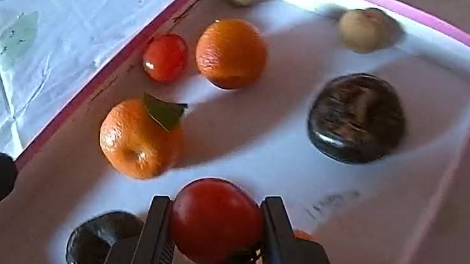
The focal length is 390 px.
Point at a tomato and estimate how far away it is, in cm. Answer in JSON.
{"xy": [215, 229], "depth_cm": 10.3}
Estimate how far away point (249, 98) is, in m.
0.223
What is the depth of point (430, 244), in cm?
15.9
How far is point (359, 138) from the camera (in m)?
0.171
